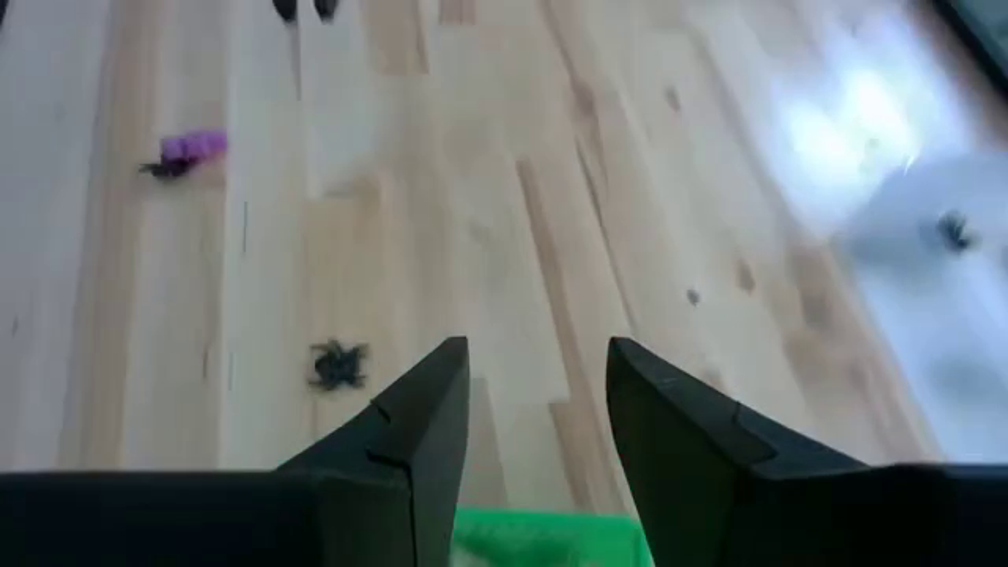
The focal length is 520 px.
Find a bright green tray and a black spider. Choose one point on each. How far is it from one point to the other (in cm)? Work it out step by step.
Bright green tray: at (501, 536), depth: about 19.6 cm
Black spider: at (337, 363), depth: about 26.7 cm
Difference in the image plane: about 10.1 cm
Depth difference = 26.7 - 19.6 = 7.1 cm
Distance = sqrt(difference in the image plane^2 + depth difference^2) = sqrt(10.1^2 + 7.1^2) = 12.3 cm
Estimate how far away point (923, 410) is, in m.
0.288
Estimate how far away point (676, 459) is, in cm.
7.6
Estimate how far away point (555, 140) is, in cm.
34.4
